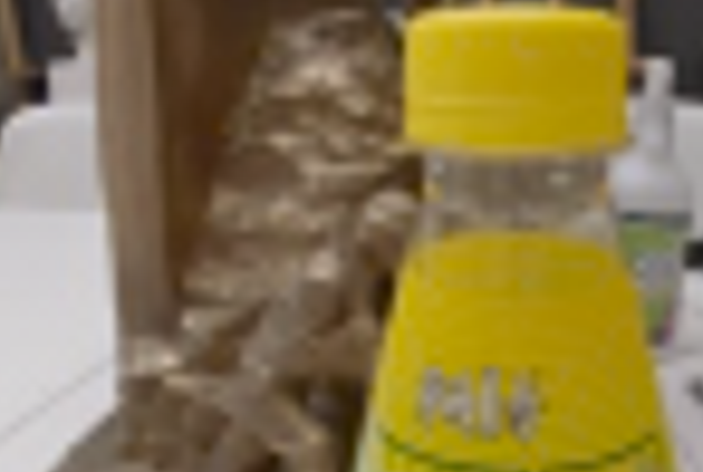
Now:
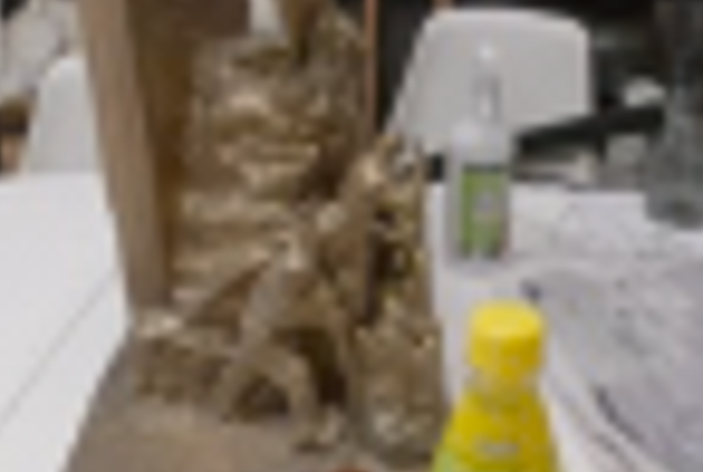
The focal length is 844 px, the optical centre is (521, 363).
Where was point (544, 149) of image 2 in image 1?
out of view
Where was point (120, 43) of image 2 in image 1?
out of view
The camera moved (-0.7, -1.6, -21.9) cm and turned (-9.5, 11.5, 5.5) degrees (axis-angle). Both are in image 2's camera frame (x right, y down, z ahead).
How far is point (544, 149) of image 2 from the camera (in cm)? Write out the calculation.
Same point in image 1: out of view, so can't triangulate
Depth ≈ 174.4 cm
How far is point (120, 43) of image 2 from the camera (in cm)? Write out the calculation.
Same point in image 1: out of view, so can't triangulate
Depth ≈ 47.6 cm
